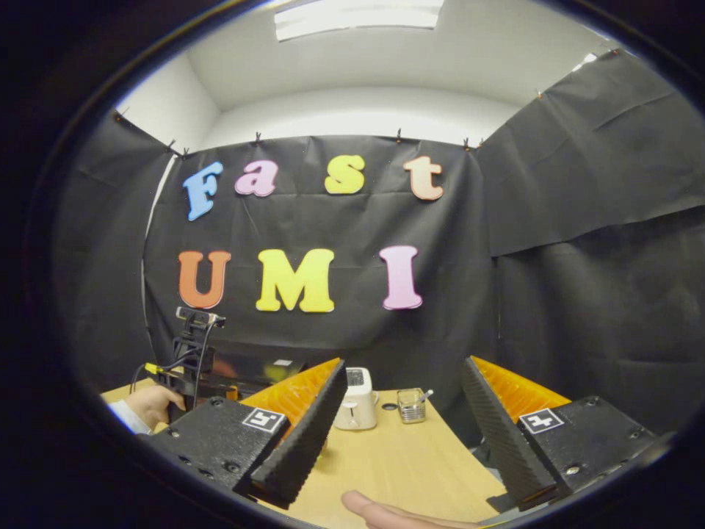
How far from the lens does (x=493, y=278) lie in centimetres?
96.4

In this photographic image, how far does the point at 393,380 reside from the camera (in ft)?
3.00

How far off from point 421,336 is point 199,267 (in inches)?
43.83

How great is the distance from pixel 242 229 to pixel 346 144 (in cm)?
73.8

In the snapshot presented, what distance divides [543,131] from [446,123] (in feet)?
2.64

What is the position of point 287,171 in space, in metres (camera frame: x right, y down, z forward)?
(-0.360, -0.541, 1.119)

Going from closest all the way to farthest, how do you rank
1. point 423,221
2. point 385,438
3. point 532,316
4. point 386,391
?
point 385,438, point 532,316, point 386,391, point 423,221

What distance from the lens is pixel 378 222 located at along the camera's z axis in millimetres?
1045

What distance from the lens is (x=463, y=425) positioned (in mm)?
826

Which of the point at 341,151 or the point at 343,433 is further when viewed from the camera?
the point at 341,151

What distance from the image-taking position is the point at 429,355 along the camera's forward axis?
0.93m

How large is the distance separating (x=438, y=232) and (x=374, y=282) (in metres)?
0.38

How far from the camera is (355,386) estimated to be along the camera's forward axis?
1.886 ft

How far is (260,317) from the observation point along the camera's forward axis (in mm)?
988

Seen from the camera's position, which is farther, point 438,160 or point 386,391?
point 438,160

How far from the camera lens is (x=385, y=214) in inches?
41.30

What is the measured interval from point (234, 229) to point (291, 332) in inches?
23.95

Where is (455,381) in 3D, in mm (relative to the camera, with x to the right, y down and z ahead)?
(449, 620, 889)

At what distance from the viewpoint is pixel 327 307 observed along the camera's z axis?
995mm

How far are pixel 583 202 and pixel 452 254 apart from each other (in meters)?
0.65

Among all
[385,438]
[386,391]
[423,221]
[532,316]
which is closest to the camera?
[385,438]

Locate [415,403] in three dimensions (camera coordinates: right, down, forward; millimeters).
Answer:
(164, 472, 572)
